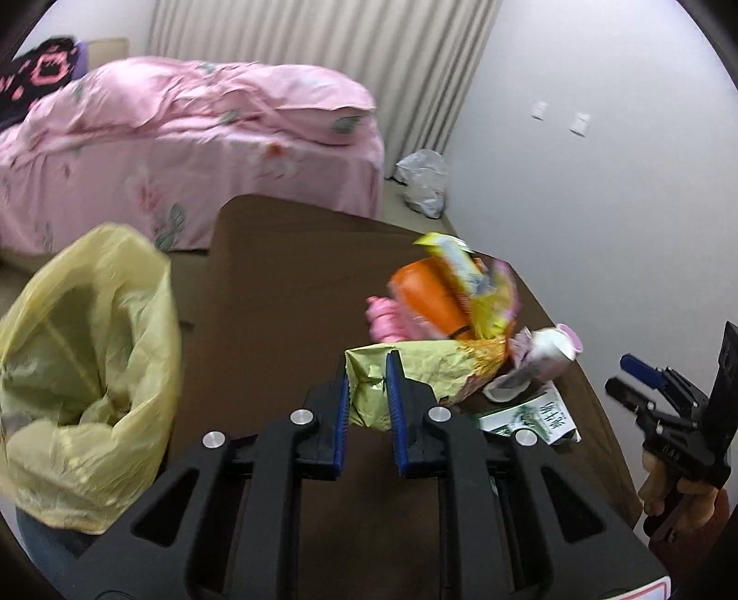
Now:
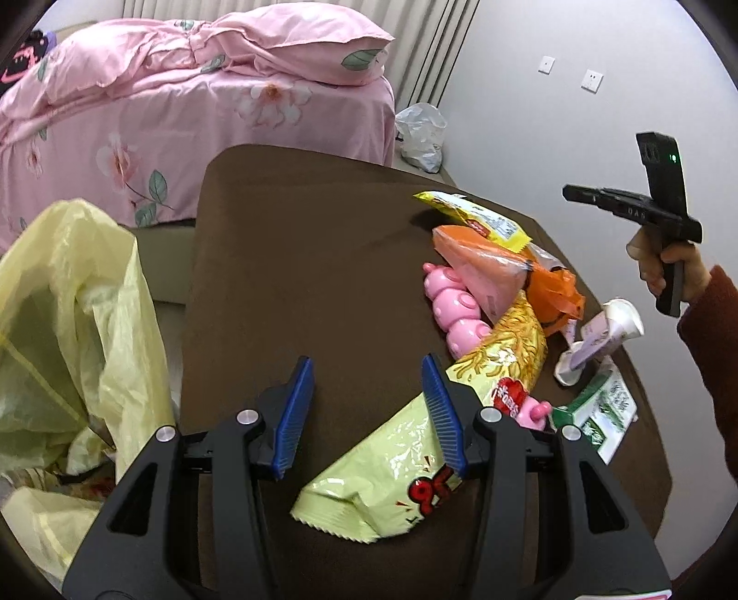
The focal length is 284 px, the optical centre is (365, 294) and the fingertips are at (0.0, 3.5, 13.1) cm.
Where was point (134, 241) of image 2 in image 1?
[169, 262]
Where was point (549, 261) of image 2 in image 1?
[487, 291]
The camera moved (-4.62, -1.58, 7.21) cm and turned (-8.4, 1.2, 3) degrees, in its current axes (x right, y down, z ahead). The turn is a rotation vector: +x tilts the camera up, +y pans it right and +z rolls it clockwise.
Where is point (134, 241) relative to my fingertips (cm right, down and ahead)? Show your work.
Same point in image 1: (169, 262)
Lens distortion: too large to triangulate
Estimated depth: about 12.1 cm
Right of the camera: about -13.3 cm
Down from the camera: about -3.1 cm
From the fingertips = (right, down, depth) - fingertips = (-13.3, -3.1, 12.1) - (0.0, 3.5, 13.1) = (-13.3, -6.6, -1.0) cm
Is that point where the fingertips would close? no
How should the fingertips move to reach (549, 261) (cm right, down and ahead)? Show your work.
Same point in image 1: (487, 291)
Lens distortion: too large to triangulate
Estimated depth: about 24.1 cm
Right of the camera: about 18.5 cm
Down from the camera: about -3.3 cm
From the fingertips = (right, down, depth) - fingertips = (18.5, -3.3, 24.1) - (0.0, 3.5, 13.1) = (18.5, -6.8, 11.0) cm
Is that point where the fingertips would close? no
